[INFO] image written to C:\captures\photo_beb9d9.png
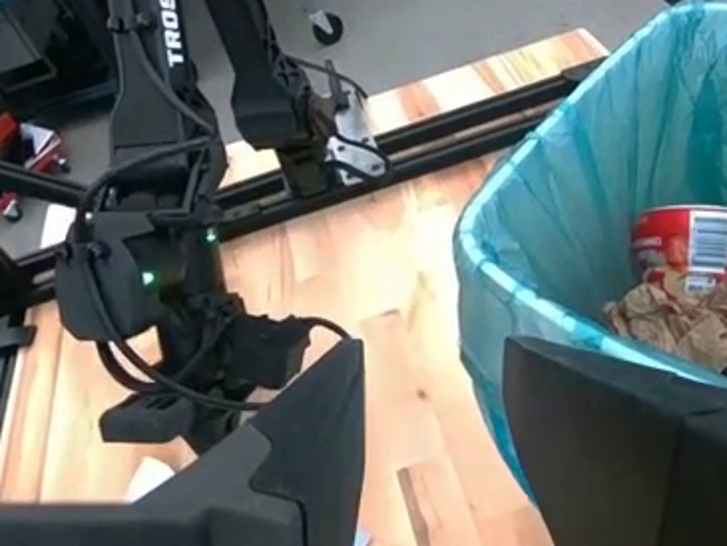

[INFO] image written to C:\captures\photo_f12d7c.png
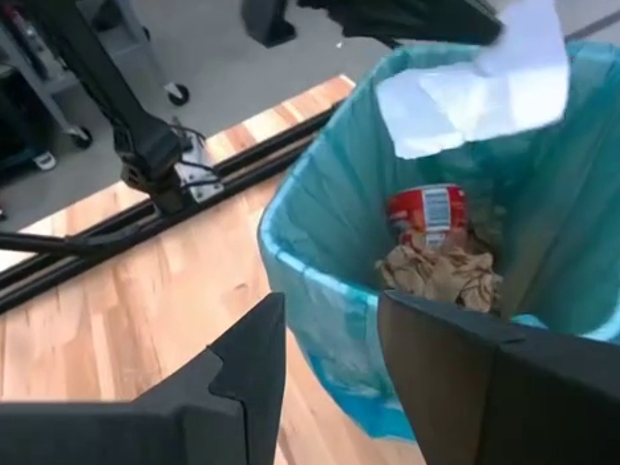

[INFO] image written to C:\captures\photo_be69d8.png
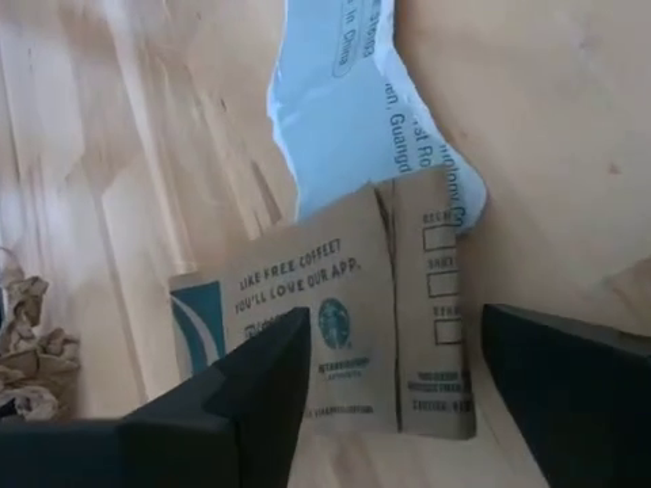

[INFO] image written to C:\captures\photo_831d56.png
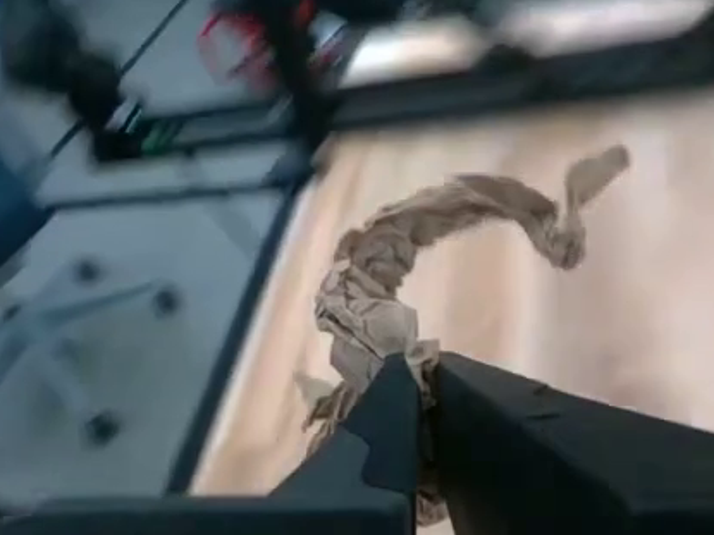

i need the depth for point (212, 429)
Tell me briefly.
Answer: Somewhere near 36 cm.
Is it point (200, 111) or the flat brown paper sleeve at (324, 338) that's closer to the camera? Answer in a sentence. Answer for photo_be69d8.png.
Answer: The flat brown paper sleeve at (324, 338) is nearer the lens.
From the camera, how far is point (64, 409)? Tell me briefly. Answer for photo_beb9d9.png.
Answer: I'd estimate 63 cm.
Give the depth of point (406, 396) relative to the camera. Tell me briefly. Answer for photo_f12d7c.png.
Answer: The depth is 8 cm.
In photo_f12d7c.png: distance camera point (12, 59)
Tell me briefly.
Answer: Close to 202 cm.
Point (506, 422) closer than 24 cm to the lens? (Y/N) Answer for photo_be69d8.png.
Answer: Y
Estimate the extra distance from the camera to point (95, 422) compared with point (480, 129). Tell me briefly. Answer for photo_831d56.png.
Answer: Roughly 80 cm.
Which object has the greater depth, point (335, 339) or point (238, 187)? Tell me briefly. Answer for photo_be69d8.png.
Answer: Farther: point (238, 187)
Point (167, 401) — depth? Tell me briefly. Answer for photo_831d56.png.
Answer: Estimated at 128 cm.
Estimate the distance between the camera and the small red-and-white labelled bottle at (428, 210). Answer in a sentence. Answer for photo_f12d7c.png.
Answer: The camera is 35 cm from the small red-and-white labelled bottle at (428, 210).
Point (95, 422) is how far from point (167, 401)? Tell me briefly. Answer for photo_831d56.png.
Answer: 17 cm
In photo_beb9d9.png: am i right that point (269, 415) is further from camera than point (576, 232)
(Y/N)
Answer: N
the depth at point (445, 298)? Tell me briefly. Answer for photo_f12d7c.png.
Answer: I'd say 29 cm.
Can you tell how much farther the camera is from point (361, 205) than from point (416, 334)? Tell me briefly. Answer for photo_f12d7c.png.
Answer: I'd say 25 cm.
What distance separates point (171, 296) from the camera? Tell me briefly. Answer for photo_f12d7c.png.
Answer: It's 60 cm away.
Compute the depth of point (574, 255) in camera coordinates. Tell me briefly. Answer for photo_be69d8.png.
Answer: That's 10 cm.
